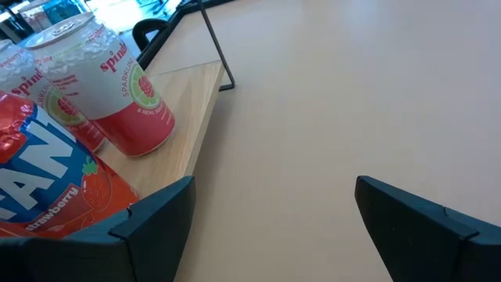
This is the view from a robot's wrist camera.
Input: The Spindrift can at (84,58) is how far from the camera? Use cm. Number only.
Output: 18.5
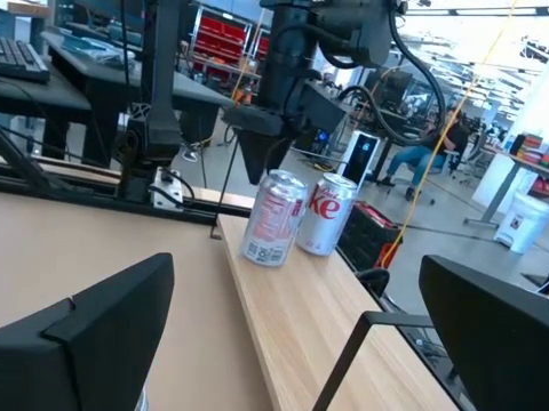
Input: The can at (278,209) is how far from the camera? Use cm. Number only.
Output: 47.7
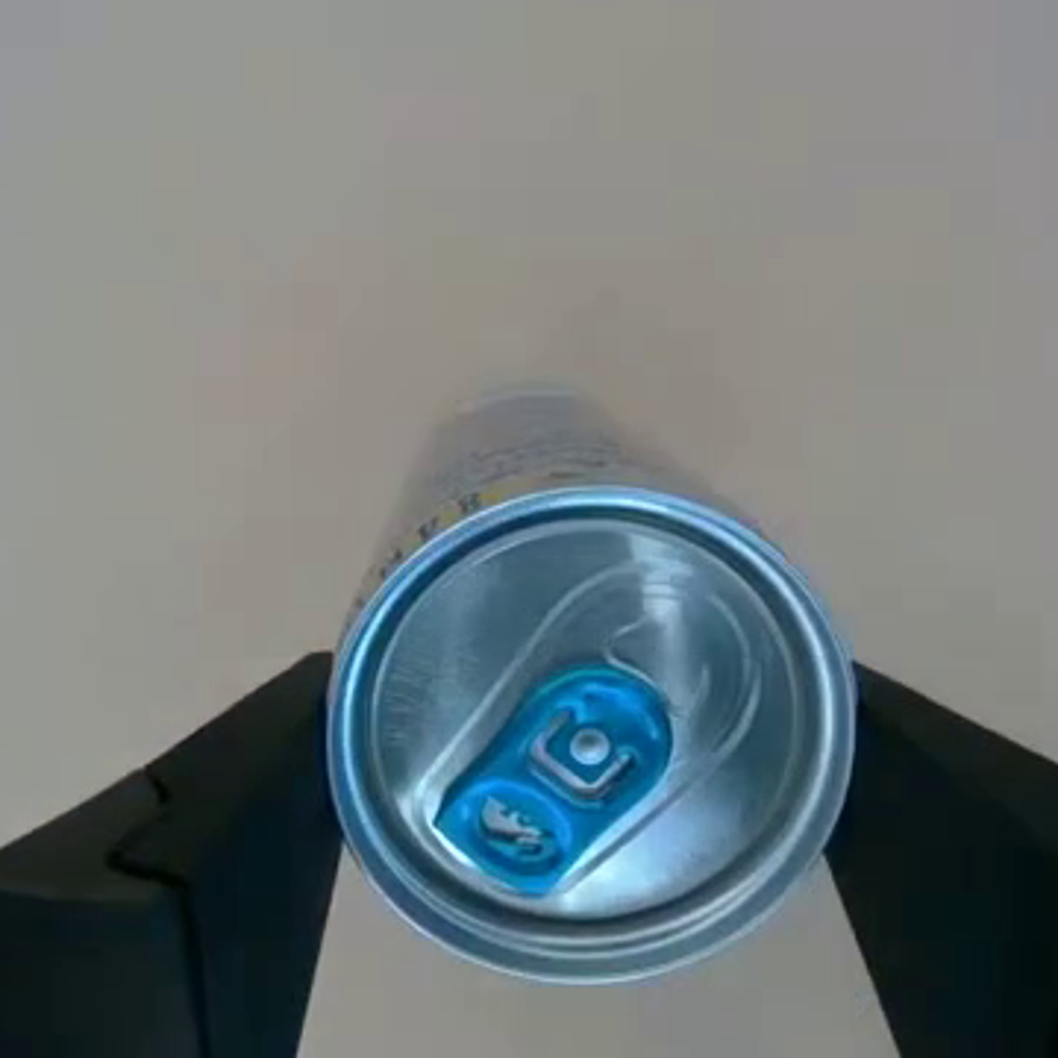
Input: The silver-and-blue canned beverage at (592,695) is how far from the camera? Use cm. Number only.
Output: 9.3
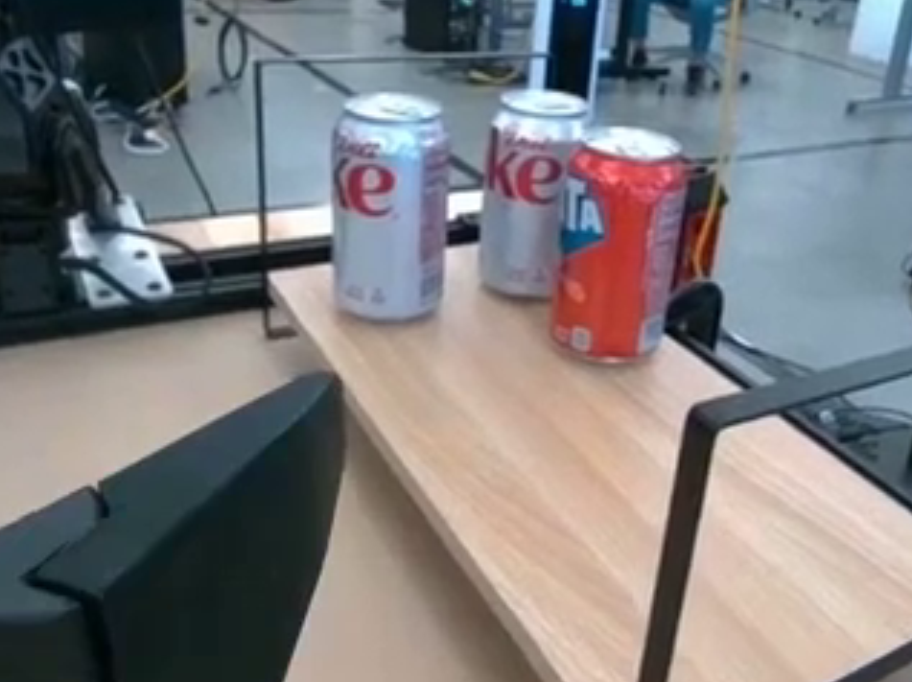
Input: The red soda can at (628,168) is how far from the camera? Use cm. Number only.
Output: 48.1
